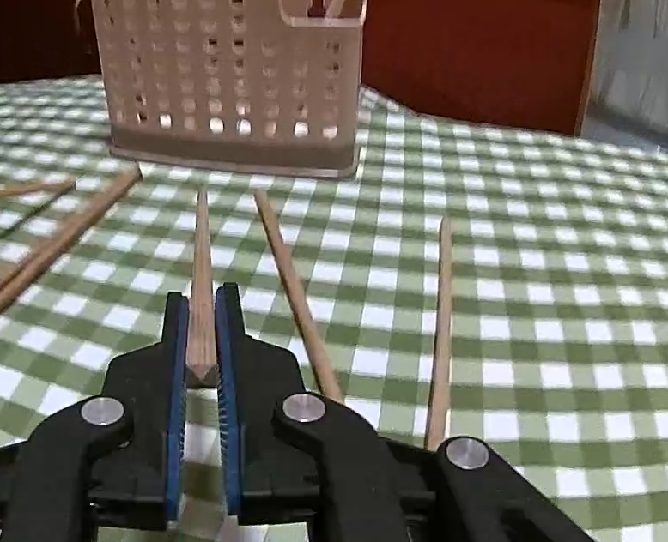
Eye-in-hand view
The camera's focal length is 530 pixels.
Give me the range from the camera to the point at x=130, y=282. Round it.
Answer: 25 centimetres
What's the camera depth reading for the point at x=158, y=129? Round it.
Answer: 34 centimetres
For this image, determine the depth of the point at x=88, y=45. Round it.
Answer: 73 centimetres
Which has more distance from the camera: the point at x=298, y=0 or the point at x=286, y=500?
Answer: The point at x=298, y=0
